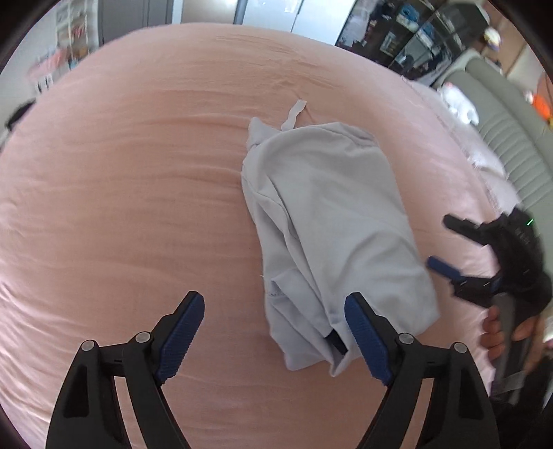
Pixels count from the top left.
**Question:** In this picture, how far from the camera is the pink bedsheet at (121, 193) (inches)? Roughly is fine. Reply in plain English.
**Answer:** The pink bedsheet at (121, 193) lies at roughly 8 in from the camera.

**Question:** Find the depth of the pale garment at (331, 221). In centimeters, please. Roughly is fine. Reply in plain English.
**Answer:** The camera sees the pale garment at (331, 221) at a depth of 18 cm.

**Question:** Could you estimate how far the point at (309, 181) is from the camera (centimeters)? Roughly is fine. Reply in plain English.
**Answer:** Seen from the camera, the point at (309, 181) lies at a depth of 19 cm.

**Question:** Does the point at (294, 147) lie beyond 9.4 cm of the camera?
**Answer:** Yep

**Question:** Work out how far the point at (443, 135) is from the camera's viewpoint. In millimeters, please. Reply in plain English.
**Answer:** The z-distance from the camera to the point at (443, 135) is 574 mm.

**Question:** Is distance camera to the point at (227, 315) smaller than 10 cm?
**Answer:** Nope

